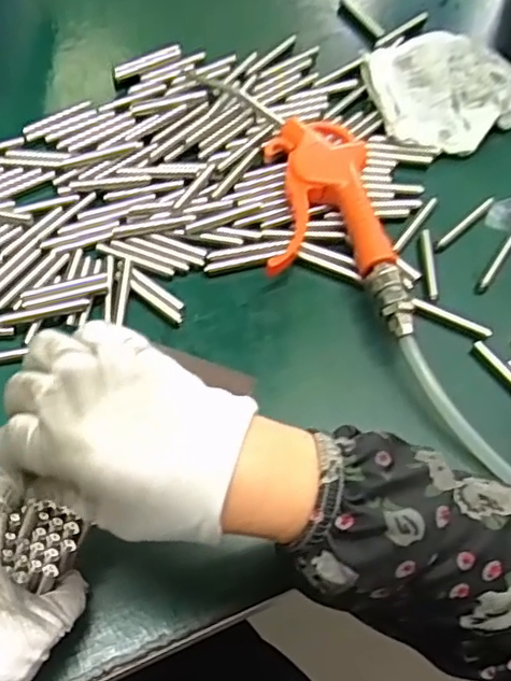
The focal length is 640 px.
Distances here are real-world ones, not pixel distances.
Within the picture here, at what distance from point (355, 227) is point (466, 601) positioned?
27.8 centimetres

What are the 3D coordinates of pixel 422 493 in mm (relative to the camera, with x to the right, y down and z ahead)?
(68, 65, 270)

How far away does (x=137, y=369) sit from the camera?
0.888 ft

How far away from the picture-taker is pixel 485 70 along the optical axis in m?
0.600

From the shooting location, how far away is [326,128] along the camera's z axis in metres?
0.550

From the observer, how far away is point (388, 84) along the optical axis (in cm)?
58.1

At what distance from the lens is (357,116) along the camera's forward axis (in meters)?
0.575

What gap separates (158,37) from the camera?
0.628m

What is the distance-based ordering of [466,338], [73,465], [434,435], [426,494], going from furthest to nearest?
[466,338]
[434,435]
[426,494]
[73,465]

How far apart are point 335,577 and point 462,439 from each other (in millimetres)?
178

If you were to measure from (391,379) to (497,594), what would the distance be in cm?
19.2

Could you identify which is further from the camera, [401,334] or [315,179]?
[315,179]

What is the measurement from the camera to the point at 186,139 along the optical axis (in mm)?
540

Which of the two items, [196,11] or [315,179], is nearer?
[315,179]

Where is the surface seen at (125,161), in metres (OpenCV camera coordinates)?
(-0.101, -0.124, 0.517)

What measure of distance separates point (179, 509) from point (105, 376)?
0.207 ft

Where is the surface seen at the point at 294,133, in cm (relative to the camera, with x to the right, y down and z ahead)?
(2.1, -13.6, 52.5)

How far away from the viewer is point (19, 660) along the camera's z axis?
0.256 meters

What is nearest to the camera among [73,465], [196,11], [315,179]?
[73,465]

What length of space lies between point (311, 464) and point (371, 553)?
0.141 feet

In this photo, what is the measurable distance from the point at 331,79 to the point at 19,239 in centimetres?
28.5

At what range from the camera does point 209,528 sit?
0.815 feet

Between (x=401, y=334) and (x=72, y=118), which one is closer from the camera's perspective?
(x=401, y=334)
